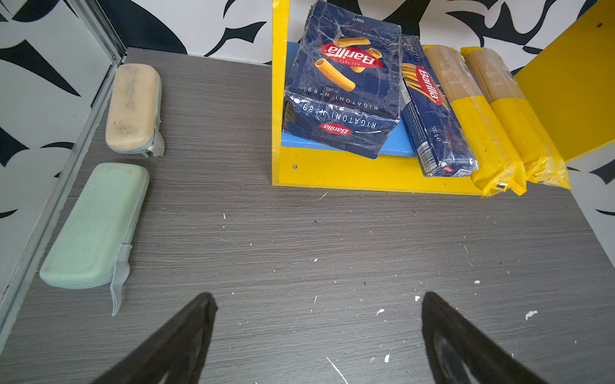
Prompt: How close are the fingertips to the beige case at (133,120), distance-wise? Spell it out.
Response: Forty-five centimetres

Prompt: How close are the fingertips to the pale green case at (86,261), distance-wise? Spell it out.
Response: Thirty-six centimetres

